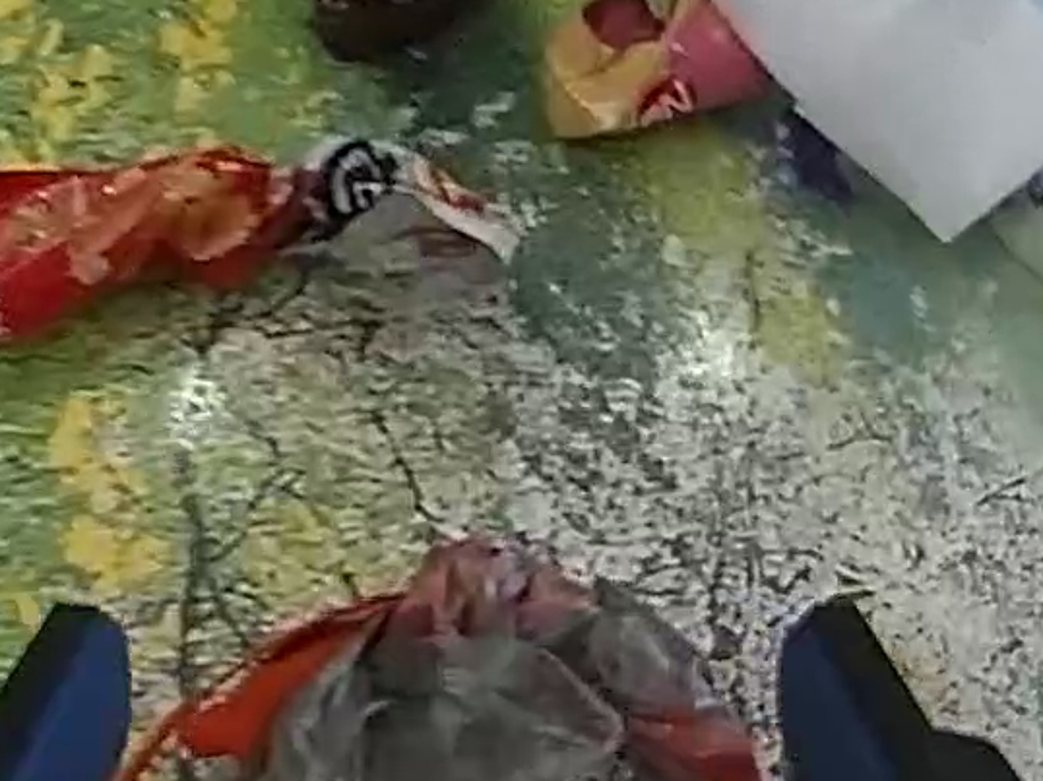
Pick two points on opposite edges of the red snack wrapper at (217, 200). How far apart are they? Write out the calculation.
True size ≈ 2.5 cm
Edge pixels: (208, 148), (232, 287)
Size in the image = sqrt((232 - 208)^2 + (287 - 148)^2) = 141 px
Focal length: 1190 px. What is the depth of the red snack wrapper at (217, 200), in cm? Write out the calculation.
Distance from the camera = focal length * true size / size in the image = 1190 * 2.5 / 141 = 21.1 cm
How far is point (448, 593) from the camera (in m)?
0.153
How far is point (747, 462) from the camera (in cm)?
20.7
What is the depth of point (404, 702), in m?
0.144
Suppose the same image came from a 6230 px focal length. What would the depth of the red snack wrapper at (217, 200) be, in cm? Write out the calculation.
Distance from the camera = focal length * true size / size in the image = 6230 * 2.5 / 141 = 110.5 cm
